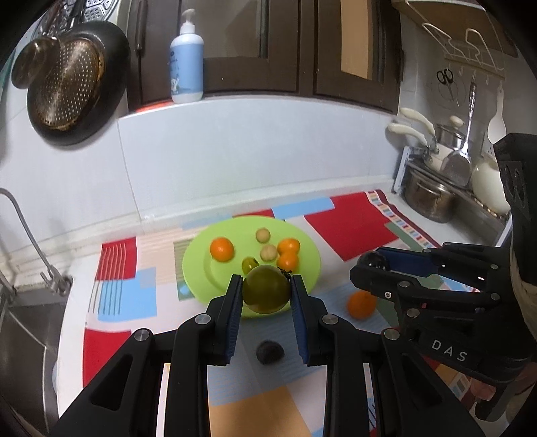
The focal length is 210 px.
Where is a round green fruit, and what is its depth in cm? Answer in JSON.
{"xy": [266, 294], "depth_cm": 10.5}
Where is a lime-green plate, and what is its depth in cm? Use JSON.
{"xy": [198, 265], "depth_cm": 30.8}
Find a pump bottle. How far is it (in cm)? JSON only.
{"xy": [186, 64], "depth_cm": 24.0}
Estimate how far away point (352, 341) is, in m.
0.064
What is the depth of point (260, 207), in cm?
43.4
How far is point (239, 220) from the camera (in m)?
0.400
